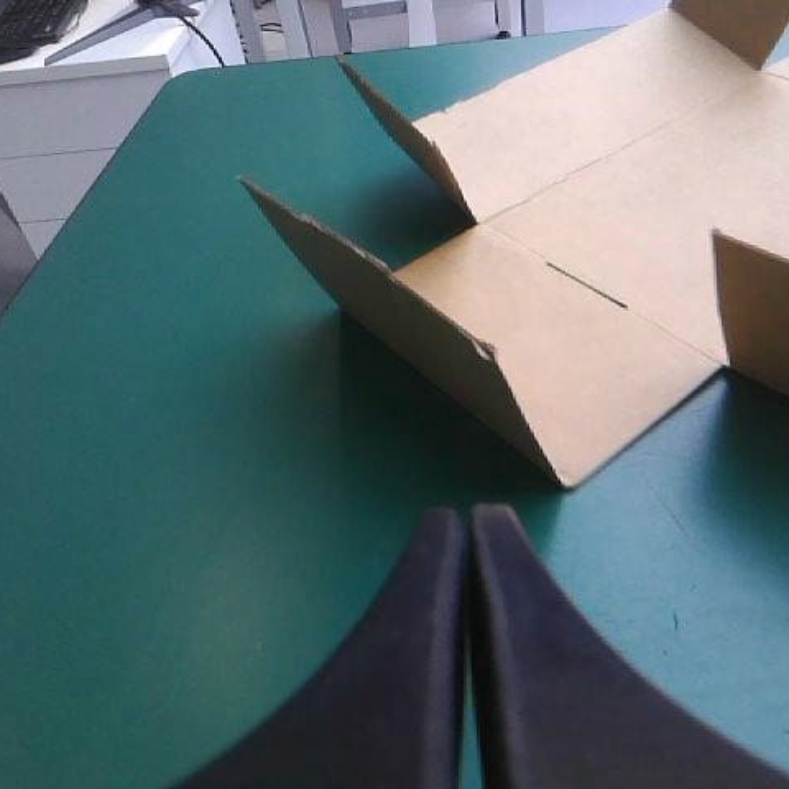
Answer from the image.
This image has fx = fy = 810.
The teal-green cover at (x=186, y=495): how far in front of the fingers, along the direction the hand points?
around 21.2 centimetres
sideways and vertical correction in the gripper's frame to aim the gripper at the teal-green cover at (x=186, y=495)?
11.8 centimetres to the left, then 11.3 centimetres down
